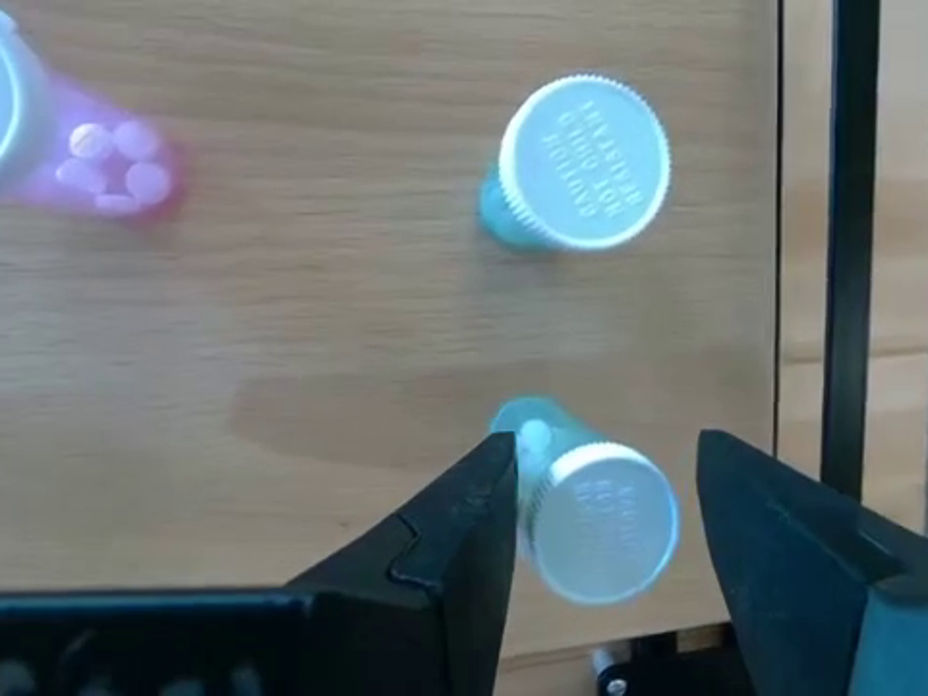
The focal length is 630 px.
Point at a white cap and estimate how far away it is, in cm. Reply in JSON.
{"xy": [598, 522], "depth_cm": 9.8}
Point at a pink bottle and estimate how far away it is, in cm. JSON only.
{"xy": [35, 144], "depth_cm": 8.3}
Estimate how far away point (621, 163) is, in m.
0.096
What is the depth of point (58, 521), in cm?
14.1
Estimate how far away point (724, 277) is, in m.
0.169
